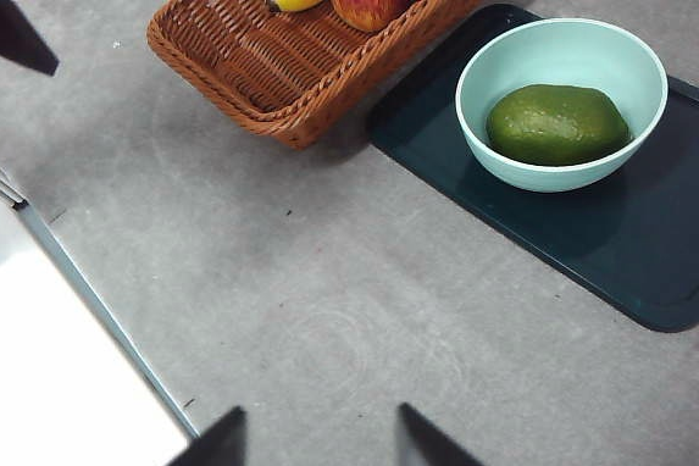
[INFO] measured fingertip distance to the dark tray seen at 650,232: 12.1 inches
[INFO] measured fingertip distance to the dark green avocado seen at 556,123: 11.3 inches
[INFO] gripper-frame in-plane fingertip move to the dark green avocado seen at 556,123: right 5.7 inches, then up 1.8 inches
